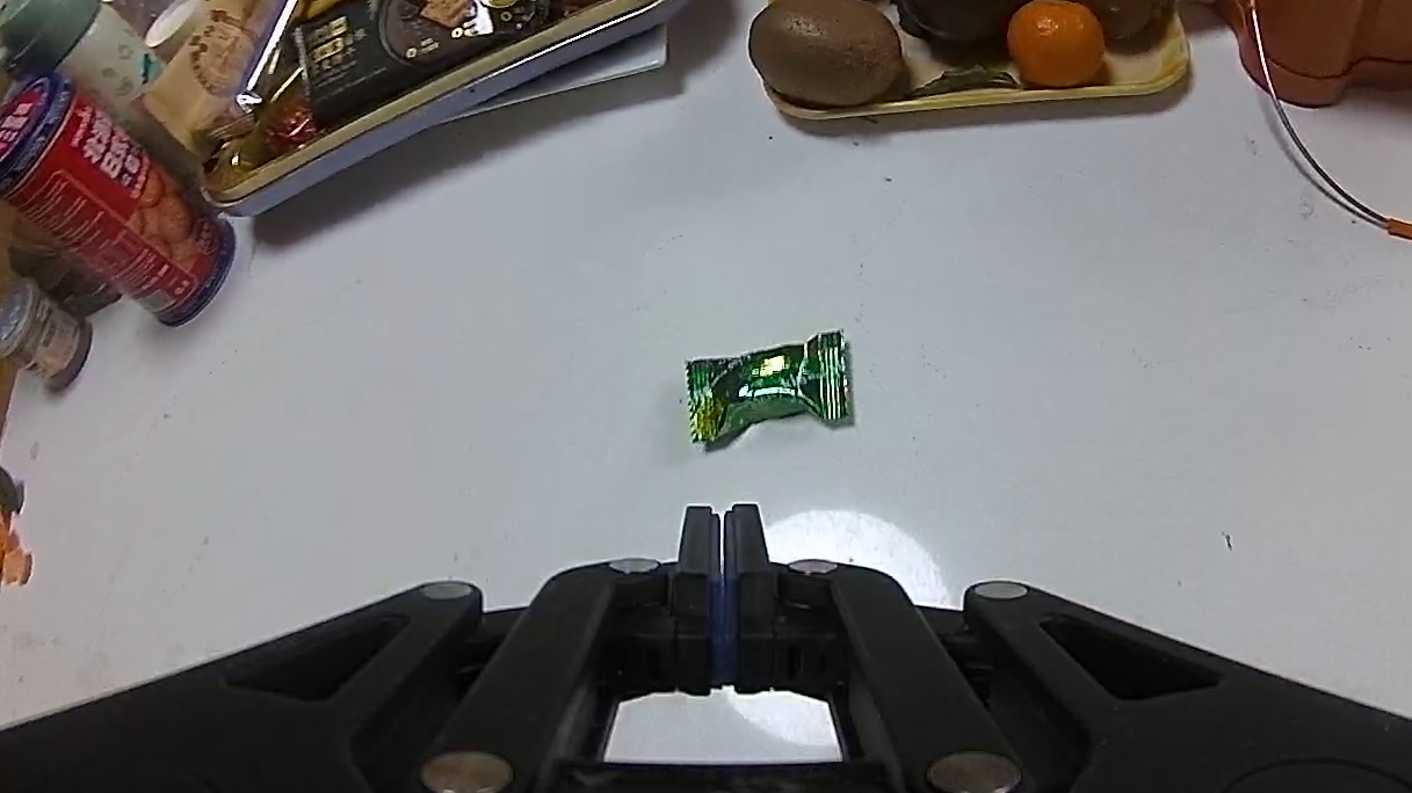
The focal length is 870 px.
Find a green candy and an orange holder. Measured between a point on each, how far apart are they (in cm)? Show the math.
Green candy: at (770, 386), depth ≈ 29.7 cm
Orange holder: at (1380, 44), depth ≈ 27.2 cm
Offset across the image ≈ 29.2 cm
Depth offset = 29.7 - 27.2 = 2.5 cm
Straight-line distance = √(offset across the image² + depth offset²) = √(29.2² + 2.5²) = 29.3 cm
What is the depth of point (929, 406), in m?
0.293
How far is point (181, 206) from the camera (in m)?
0.411
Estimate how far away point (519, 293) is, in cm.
36.9
